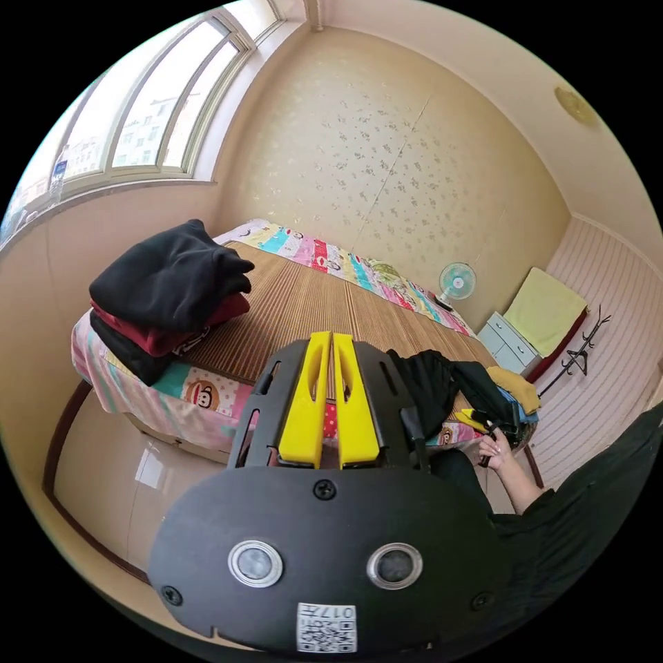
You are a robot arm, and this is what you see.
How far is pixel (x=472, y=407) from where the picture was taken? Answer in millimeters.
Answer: about 685 millimeters
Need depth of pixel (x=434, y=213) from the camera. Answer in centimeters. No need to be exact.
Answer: about 148 centimeters
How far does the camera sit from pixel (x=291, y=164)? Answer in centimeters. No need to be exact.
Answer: about 128 centimeters
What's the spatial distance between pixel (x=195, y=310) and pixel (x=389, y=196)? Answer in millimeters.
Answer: about 1833 millimeters
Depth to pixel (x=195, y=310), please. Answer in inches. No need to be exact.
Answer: about 11 inches
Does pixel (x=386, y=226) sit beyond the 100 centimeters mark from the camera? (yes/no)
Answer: yes
